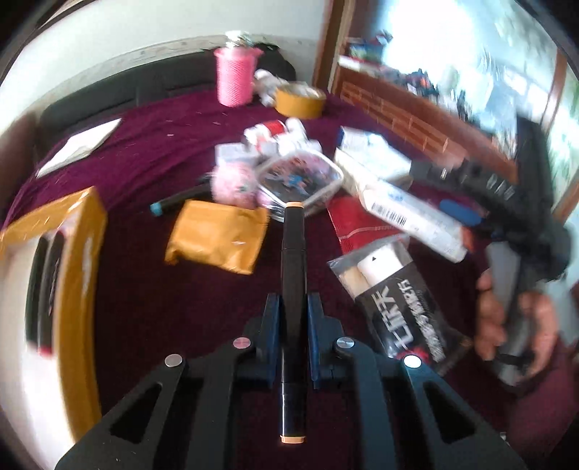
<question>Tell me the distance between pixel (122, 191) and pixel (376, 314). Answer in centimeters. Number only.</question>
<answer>31</answer>
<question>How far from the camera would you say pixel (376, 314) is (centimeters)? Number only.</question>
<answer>14</answer>
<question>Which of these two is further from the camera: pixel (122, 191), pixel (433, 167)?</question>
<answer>pixel (122, 191)</answer>
